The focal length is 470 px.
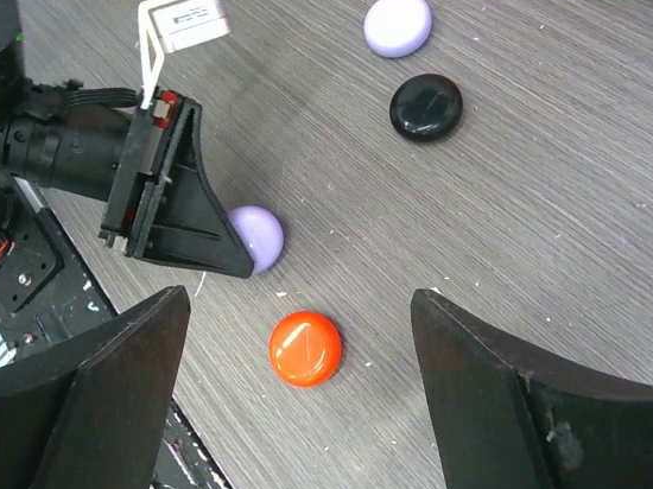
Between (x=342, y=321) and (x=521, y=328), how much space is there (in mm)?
111

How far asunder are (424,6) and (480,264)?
18.6cm

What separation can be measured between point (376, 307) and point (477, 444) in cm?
21.8

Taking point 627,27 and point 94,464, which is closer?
point 94,464

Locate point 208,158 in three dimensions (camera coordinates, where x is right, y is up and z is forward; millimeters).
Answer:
(-98, 71, 383)

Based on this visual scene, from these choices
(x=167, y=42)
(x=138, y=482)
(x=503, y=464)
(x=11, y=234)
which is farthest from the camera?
(x=11, y=234)

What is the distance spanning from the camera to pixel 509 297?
11.41 inches

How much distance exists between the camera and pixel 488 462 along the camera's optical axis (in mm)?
90

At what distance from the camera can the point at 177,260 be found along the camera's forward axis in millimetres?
290

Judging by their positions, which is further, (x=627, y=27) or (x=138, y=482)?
(x=627, y=27)

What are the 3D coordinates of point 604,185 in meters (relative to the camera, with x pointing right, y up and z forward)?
(0.168, 0.036, 0.288)

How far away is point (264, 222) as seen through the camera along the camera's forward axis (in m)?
0.323

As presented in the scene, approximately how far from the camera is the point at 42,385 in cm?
7.0

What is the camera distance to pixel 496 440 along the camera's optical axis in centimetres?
8.6

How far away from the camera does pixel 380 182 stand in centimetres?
33.2

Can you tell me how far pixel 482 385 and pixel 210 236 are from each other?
0.230 m

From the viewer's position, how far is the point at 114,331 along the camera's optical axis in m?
0.101

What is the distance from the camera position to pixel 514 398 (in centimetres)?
7.9

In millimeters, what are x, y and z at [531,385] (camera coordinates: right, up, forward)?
(32, -22, 74)

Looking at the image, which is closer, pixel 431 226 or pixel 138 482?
pixel 138 482

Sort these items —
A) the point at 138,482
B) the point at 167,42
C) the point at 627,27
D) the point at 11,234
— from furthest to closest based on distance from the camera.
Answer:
the point at 11,234
the point at 627,27
the point at 167,42
the point at 138,482

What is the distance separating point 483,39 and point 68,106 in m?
0.275

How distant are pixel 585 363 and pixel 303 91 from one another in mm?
270
